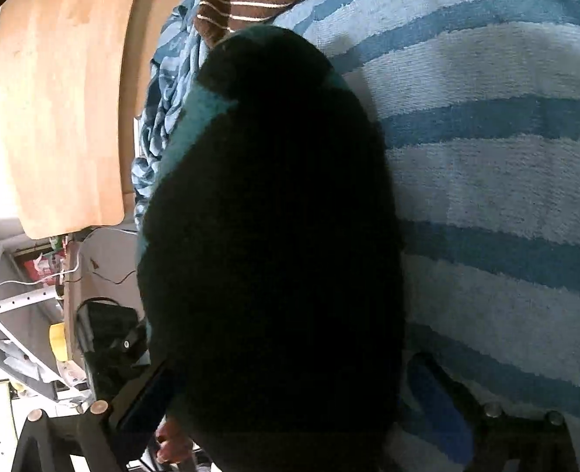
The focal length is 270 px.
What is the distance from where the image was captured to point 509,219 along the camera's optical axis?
6.2 centimetres

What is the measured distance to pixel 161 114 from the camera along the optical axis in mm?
370

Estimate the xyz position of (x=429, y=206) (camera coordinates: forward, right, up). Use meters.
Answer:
(0.090, 0.051, 0.012)

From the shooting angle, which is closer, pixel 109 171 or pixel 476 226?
pixel 476 226

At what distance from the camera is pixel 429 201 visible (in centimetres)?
9.0

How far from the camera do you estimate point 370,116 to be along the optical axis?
0.105 m

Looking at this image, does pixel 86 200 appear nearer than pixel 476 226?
No

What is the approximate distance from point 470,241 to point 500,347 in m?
0.039

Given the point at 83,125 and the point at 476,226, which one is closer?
the point at 476,226

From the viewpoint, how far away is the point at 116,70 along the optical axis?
40.8cm

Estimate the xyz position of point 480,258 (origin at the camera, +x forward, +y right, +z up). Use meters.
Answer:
(0.074, 0.064, -0.005)

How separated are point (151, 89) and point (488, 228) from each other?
1.634 feet

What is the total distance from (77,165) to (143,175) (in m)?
0.270

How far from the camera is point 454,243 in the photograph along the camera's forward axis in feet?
0.272

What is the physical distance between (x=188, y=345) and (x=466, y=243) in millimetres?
119

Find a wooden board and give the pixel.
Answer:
[62, 99]

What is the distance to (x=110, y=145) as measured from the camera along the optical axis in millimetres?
530

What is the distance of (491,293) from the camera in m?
0.071
